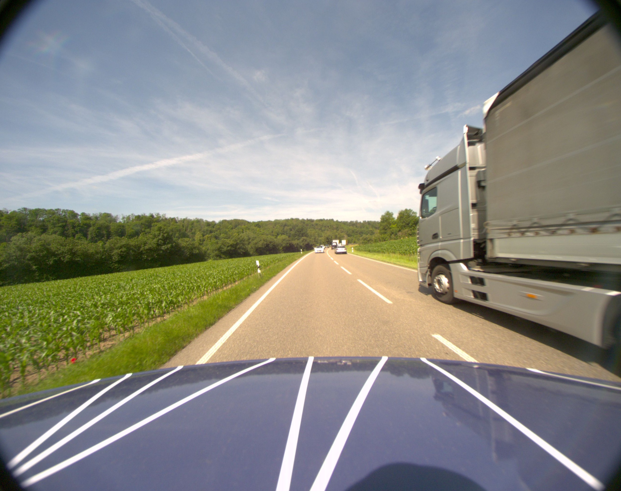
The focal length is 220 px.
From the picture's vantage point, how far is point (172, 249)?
6352 cm

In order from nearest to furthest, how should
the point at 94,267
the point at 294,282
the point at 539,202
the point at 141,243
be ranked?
1. the point at 539,202
2. the point at 294,282
3. the point at 94,267
4. the point at 141,243

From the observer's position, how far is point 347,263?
1850 centimetres

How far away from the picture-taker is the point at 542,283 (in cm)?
325

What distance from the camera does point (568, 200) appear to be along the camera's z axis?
2.92m

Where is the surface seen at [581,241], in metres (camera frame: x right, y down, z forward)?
(3.66, -0.08, 2.96)

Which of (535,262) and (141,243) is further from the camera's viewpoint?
(141,243)

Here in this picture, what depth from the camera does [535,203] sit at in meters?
3.10

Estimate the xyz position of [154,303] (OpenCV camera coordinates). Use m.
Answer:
(-5.77, 2.05, 8.02)

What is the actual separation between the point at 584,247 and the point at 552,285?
0.62 metres

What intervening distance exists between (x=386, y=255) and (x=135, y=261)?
6408 cm

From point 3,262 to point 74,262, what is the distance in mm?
8964

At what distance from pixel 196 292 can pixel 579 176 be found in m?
12.3

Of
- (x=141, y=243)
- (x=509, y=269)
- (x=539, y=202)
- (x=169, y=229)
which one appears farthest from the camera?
(x=169, y=229)

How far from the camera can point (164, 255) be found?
206 ft

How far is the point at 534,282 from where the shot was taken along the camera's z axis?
3.27 meters

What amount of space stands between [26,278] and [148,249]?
20942 millimetres

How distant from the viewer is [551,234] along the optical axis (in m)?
2.84

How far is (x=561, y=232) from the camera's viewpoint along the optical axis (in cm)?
269

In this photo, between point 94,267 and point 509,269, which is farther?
point 94,267

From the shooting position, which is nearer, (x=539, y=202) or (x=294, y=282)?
(x=539, y=202)

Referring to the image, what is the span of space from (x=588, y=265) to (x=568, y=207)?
82cm

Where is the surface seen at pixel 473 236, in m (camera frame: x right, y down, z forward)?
(3.14, -0.21, 4.24)
